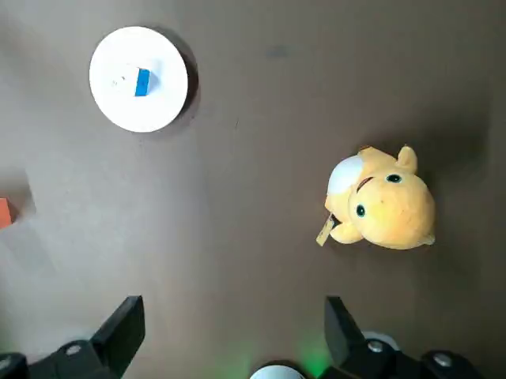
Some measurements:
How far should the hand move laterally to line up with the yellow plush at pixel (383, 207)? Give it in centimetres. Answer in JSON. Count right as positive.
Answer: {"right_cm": 17.5}
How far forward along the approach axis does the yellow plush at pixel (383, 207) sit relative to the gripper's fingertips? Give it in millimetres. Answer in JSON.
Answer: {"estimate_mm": 242}
